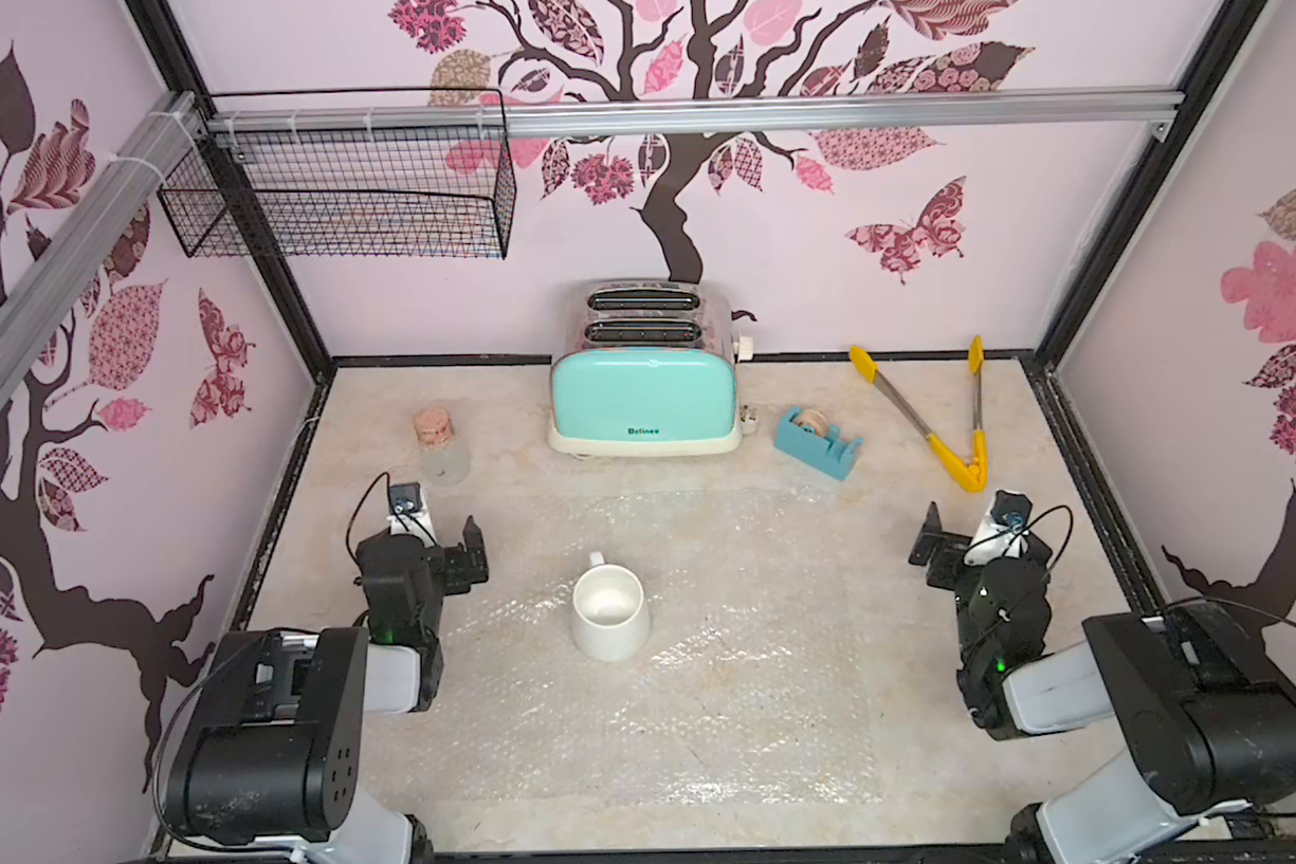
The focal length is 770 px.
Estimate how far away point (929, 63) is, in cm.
92.5
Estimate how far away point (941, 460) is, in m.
1.099
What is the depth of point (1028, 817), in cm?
67.7
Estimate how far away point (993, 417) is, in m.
1.161
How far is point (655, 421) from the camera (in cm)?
107.6
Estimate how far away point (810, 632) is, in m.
0.935
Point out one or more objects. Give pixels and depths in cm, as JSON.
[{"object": "white ceramic mug", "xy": [609, 621], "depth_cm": 85.7}, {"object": "teal tape dispenser", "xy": [807, 437], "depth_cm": 107.2}, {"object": "black wire basket", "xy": [320, 161], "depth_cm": 93.8}, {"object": "small pink lidded jar", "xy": [445, 464], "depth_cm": 107.7}, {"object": "yellow metal kitchen tongs", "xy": [973, 473], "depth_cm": 106.0}, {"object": "mint green toaster", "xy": [649, 366], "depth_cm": 98.3}]
